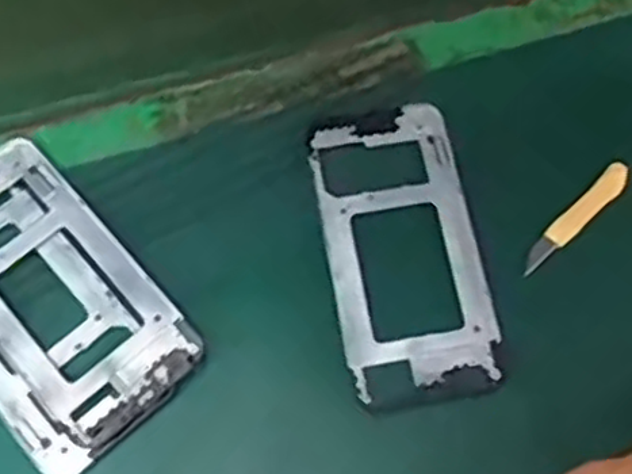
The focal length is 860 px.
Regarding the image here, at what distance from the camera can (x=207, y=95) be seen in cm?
47.8

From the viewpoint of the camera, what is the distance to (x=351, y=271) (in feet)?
1.42

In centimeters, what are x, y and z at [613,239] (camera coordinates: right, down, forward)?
(15.3, 0.1, 44.0)

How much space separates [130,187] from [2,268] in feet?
0.25

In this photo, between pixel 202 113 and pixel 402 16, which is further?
pixel 402 16

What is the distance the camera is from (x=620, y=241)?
43.9 centimetres

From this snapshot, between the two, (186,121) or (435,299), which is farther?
(186,121)

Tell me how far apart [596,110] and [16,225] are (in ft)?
1.03

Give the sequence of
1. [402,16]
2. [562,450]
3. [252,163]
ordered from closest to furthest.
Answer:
[562,450], [252,163], [402,16]

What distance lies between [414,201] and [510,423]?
0.12 meters

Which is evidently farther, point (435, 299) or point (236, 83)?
point (236, 83)

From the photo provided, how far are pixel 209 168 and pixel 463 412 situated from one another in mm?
185

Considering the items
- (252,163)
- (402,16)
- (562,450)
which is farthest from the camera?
(402,16)

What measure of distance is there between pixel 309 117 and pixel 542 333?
0.17 m

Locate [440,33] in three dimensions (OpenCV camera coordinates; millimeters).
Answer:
(71, -117, 494)

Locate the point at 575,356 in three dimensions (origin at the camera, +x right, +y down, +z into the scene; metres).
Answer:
(0.126, 0.058, 0.415)

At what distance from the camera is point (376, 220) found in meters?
0.44

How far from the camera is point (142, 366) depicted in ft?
1.36

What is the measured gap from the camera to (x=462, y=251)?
43.7cm

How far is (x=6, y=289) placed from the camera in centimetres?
43.3

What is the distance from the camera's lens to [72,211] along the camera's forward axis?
444mm

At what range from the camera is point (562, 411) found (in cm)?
40.7

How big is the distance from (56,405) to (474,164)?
0.24 m
